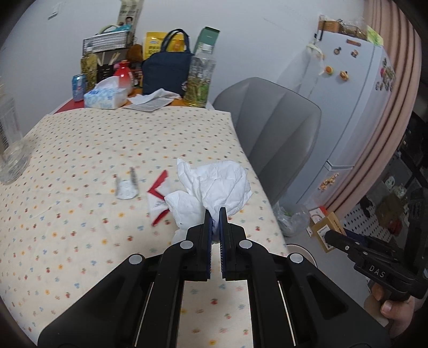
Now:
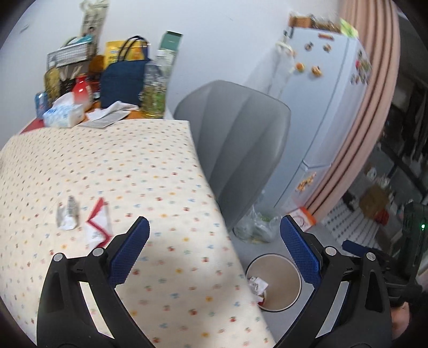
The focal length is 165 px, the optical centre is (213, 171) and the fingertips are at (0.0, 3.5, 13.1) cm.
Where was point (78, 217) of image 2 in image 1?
[137, 187]
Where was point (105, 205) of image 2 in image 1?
[167, 178]
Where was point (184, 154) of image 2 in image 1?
[231, 141]
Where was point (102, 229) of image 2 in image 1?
[165, 199]
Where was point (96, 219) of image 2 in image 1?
[159, 189]
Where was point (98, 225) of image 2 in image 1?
[161, 195]
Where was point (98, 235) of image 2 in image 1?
[162, 203]
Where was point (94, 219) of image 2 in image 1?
[157, 189]
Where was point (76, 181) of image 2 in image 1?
[130, 156]
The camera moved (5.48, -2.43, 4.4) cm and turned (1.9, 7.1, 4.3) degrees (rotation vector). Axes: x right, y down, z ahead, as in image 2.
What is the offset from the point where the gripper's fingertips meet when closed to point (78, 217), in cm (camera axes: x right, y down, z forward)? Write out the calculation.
Same point in image 1: (137, 187)
Lens distortion: too large to triangulate
Depth ≈ 17.5 cm
Right of the camera ≈ -20.1 cm
Down from the camera ≈ 6.8 cm
Offset = (right, down, depth) - fingertips = (-20.1, 6.8, 17.5) - (0.0, 3.5, 13.1) = (-20.1, 3.3, 4.4) cm
Between the fingers? no
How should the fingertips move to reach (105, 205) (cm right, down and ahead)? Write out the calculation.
Same point in image 1: (167, 178)
Lens distortion: too large to triangulate
Depth ≈ 20.9 cm
Right of the camera ≈ -16.6 cm
Down from the camera ≈ 5.3 cm
Offset = (right, down, depth) - fingertips = (-16.6, 5.3, 20.9) - (0.0, 3.5, 13.1) = (-16.6, 1.8, 7.8) cm
Between the fingers? no
